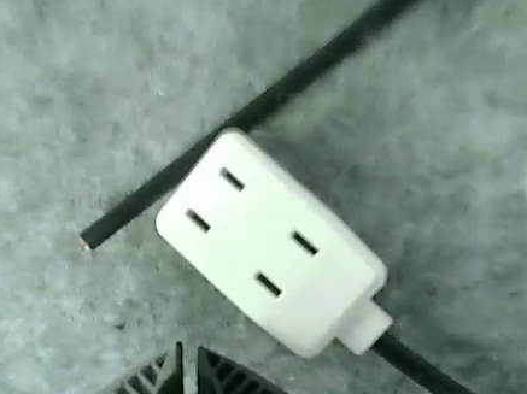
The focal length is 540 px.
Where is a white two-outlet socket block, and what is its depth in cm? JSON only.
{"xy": [240, 218], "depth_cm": 12.0}
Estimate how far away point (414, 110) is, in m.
0.131
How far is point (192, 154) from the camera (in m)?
0.141
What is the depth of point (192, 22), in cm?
14.0
